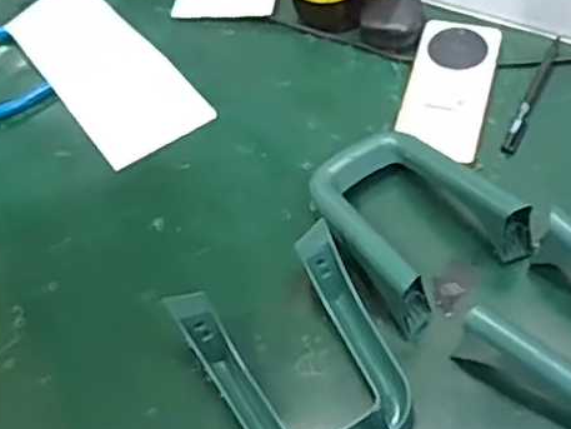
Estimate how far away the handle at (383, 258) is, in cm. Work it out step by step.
Endpoints: (317, 169), (424, 324)
Actual size: about 14.9 cm
Size in the image = sqrt((424 - 317)^2 + (324 - 169)^2) = 188 px
Focal length: about 740 px
Depth = focal length * actual size / size in the image = 740 * 14.9 / 188 = 58.6 cm
